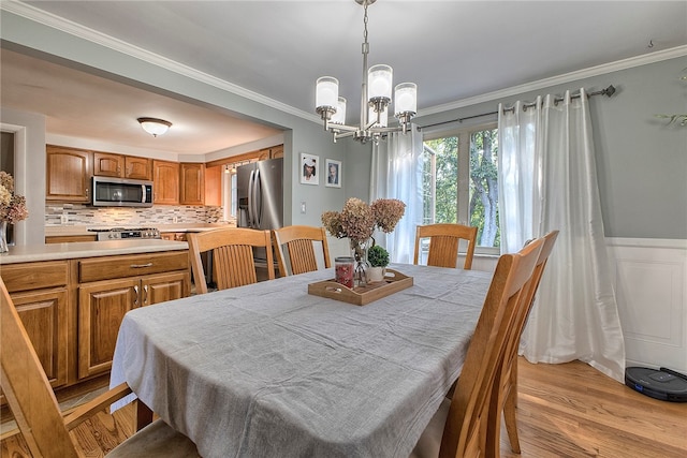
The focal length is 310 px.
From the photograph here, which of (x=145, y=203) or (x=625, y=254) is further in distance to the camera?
(x=145, y=203)

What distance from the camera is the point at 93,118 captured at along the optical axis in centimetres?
349

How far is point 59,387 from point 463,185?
11.3 feet

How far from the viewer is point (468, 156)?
3100 millimetres

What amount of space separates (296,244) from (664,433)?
2230 millimetres

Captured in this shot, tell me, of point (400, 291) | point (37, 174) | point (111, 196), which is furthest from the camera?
point (111, 196)

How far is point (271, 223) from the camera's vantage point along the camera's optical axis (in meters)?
3.61

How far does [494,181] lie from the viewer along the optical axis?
2.94 metres

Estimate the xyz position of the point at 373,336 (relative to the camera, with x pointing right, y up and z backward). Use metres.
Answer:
(0.08, -0.30, -0.88)

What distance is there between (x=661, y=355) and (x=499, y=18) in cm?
254

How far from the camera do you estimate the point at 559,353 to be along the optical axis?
242 centimetres

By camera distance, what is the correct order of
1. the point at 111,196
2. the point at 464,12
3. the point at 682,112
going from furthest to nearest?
the point at 111,196 → the point at 682,112 → the point at 464,12

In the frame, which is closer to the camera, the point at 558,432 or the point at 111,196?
the point at 558,432

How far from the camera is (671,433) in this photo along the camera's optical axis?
161 cm

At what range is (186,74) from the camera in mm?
2393

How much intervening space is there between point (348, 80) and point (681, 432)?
3027 millimetres

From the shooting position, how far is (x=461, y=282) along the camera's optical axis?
158cm

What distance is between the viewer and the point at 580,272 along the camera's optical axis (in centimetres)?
241

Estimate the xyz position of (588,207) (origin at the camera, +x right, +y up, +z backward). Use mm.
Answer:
(1858, 163, -2352)

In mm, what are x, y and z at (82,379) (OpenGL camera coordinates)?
(-1606, -924, -1908)

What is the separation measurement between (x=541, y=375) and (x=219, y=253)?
92.5 inches

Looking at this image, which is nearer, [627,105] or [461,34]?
[461,34]

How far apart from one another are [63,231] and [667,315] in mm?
6542
